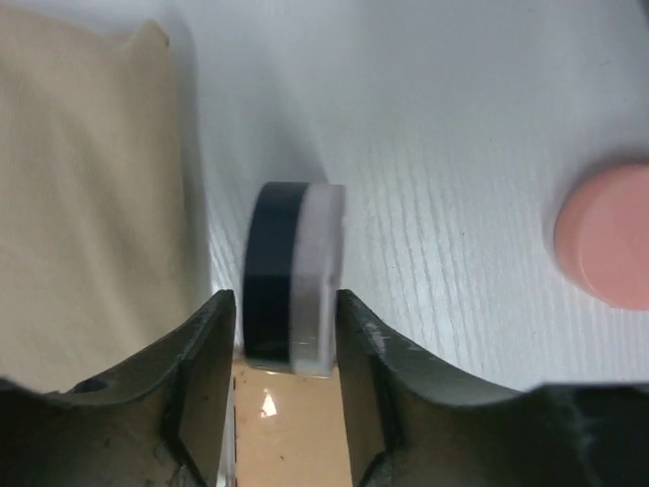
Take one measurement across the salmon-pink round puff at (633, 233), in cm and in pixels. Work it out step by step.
True span ≈ 5.4 cm
Endpoints: (633, 164), (633, 308)
Span in pixels = 308 - 164 = 144 px
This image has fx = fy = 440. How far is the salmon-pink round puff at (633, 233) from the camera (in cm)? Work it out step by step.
Depth = focal length · true span / span in pixels = 440 · 5.4 / 144 = 16.5 cm
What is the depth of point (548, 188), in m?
0.170
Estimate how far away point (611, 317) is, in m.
0.181
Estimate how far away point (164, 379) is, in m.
0.075
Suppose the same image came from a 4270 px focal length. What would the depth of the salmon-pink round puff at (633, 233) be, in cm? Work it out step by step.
Depth = focal length · true span / span in pixels = 4270 · 5.4 / 144 = 160.1 cm
